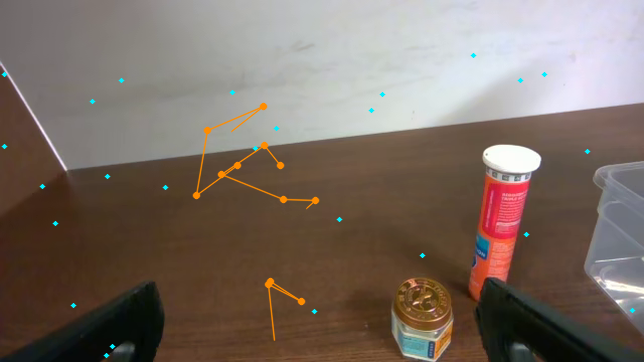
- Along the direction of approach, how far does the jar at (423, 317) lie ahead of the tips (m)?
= 0.084
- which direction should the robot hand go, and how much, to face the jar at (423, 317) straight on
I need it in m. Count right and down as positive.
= (0.067, 0.103)
